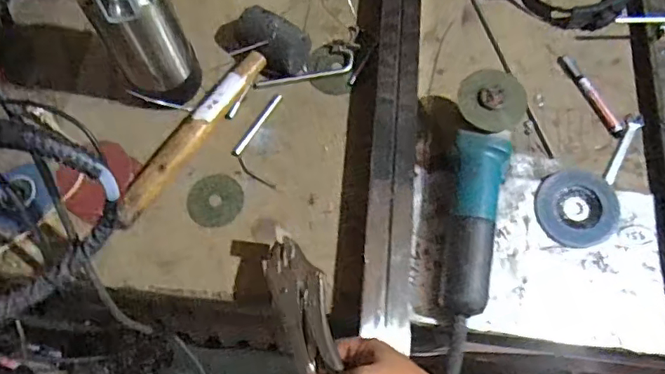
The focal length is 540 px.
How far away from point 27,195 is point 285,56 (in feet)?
1.208

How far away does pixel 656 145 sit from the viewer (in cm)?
67.8

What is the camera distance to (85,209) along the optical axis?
689 mm

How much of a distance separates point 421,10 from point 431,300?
1.329ft

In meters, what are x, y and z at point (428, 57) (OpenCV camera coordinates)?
(0.132, -0.178, 0.743)

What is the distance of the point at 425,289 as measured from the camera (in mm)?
640

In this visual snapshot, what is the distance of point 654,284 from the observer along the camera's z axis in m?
0.634

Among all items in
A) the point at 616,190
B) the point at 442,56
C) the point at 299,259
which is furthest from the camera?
the point at 442,56

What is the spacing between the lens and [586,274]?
643mm

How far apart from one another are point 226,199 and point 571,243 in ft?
1.391

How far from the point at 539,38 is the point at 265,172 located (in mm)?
419

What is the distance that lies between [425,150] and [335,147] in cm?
11.5

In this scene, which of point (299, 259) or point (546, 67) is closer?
point (299, 259)

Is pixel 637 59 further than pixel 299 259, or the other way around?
pixel 637 59

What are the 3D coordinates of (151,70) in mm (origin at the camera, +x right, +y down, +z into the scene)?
(-220, -142, 658)

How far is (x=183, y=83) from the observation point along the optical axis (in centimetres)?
71.0

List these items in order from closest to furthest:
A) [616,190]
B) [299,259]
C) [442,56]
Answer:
[299,259] → [616,190] → [442,56]

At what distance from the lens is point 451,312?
59.4cm

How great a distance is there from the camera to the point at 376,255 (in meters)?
0.608

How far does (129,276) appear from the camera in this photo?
64.5 cm

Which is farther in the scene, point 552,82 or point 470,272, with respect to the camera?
point 552,82

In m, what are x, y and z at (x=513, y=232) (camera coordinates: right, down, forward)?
(0.219, 0.056, 0.655)

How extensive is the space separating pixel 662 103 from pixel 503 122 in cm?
23.3
